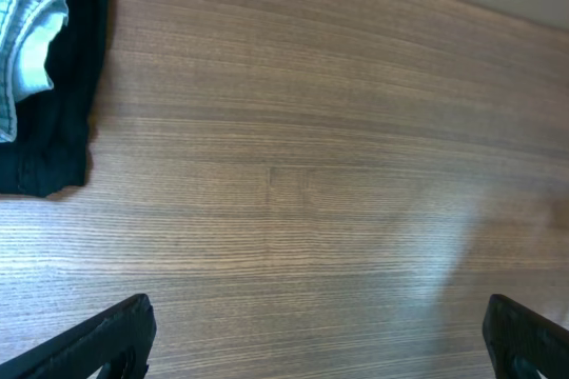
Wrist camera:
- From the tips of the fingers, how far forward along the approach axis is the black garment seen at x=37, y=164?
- It's 0.16 m.
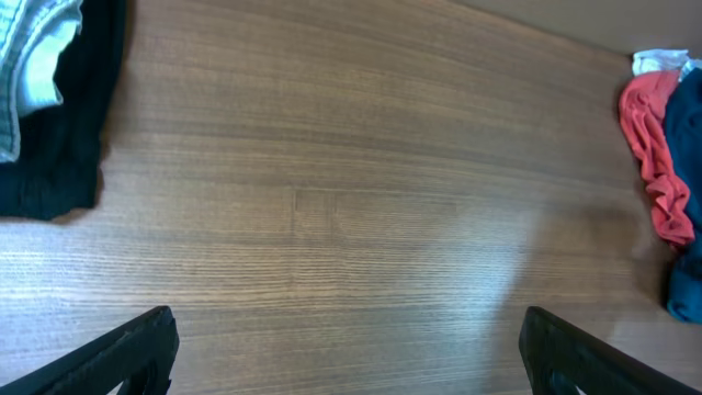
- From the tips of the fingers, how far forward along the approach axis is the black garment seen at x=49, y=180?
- It's 0.15 m.
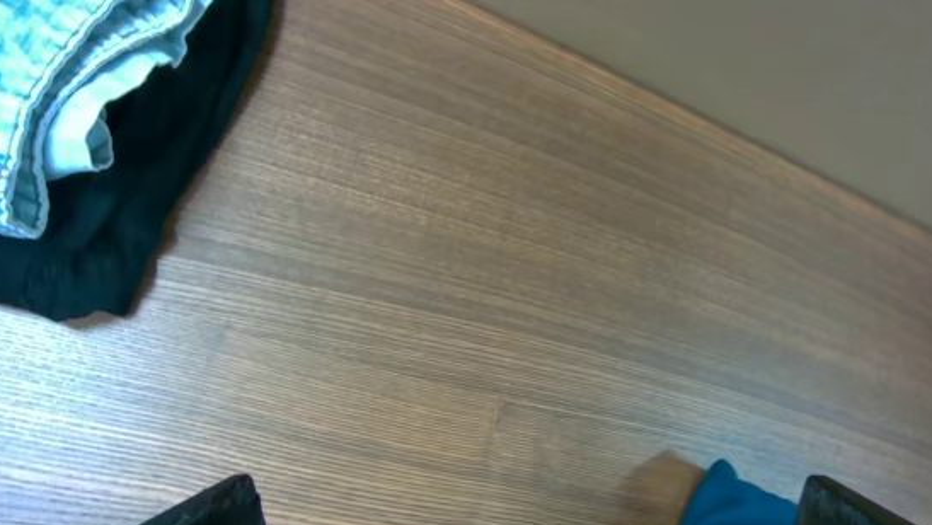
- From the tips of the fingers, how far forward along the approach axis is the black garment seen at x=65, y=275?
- It's 0.17 m.
